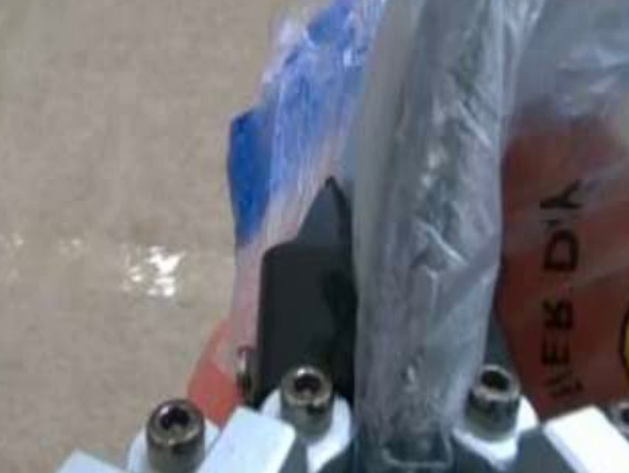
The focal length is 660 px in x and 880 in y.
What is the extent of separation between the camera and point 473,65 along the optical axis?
0.10 metres

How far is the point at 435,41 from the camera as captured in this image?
0.324 ft

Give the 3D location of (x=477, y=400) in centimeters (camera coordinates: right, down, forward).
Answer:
(2.4, 1.8, 9.6)

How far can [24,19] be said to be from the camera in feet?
2.38

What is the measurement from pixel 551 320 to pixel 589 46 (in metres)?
0.08

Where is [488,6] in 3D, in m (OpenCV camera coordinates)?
(0.026, -0.026, 0.099)

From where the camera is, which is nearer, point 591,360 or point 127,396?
point 591,360

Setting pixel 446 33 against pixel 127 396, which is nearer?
pixel 446 33

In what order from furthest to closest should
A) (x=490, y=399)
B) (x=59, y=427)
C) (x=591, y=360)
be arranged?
(x=59, y=427), (x=591, y=360), (x=490, y=399)

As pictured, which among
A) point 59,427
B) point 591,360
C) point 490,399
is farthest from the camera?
point 59,427

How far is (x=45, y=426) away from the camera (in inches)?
19.60

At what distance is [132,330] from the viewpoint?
1.796ft

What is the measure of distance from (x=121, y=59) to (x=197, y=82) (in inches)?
3.41

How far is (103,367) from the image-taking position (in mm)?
529

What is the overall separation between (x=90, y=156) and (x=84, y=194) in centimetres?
3.7

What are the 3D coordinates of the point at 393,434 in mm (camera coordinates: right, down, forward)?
(12, 21, 95)

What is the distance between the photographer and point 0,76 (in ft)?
2.22

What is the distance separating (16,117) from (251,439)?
64.4 centimetres

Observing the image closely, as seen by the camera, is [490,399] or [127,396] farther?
[127,396]

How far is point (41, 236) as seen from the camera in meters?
0.58

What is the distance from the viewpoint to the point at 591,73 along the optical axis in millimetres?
158

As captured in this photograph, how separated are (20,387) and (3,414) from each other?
2.0cm
